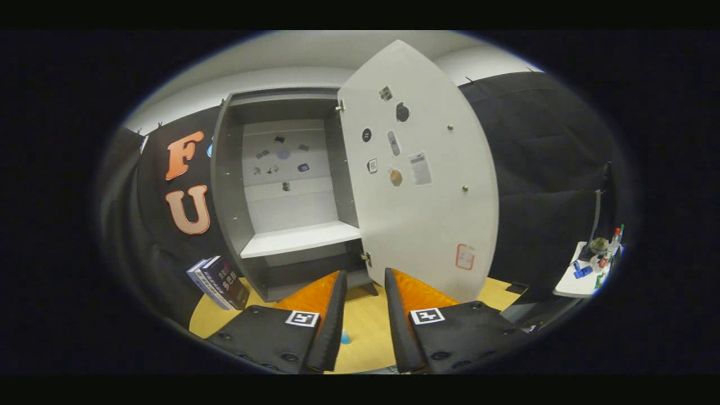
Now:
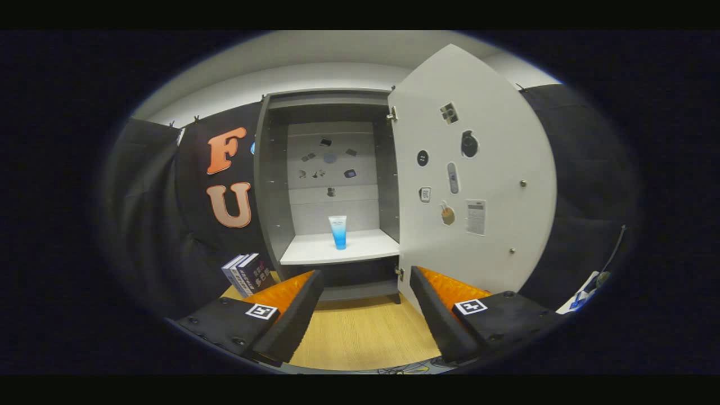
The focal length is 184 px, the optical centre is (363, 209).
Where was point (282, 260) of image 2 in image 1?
[243, 253]
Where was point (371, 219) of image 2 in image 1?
[328, 211]
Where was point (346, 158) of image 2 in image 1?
[299, 153]
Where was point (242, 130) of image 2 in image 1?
[199, 134]
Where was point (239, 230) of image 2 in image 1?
[199, 236]
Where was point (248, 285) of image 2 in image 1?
[216, 289]
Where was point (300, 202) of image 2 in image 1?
[256, 198]
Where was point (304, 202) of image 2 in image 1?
[260, 199]
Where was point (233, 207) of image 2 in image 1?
[191, 213]
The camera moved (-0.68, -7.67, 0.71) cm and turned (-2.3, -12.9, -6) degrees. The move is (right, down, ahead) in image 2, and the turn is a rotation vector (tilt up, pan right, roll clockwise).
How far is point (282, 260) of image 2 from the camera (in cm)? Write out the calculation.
In image 1: (243, 253)
Lens distortion: too large to triangulate
Depth by eye ≈ 47.7 cm
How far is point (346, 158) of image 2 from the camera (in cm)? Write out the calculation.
In image 1: (299, 153)
Lens distortion: too large to triangulate
Depth by eye ≈ 72.2 cm
